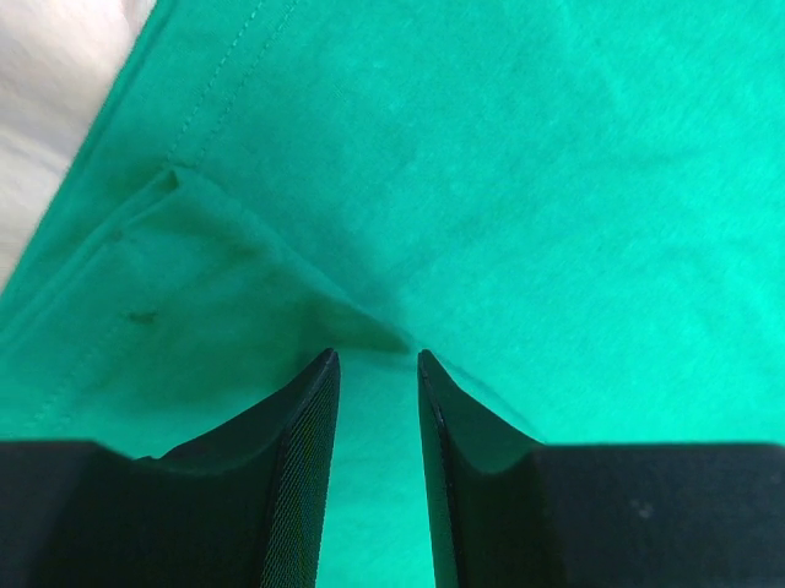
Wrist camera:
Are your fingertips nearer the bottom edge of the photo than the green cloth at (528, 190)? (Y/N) Y.
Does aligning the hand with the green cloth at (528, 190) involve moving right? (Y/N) Y
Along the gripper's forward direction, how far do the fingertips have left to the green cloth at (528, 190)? 4.1cm forward.
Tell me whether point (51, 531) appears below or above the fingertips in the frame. Below.
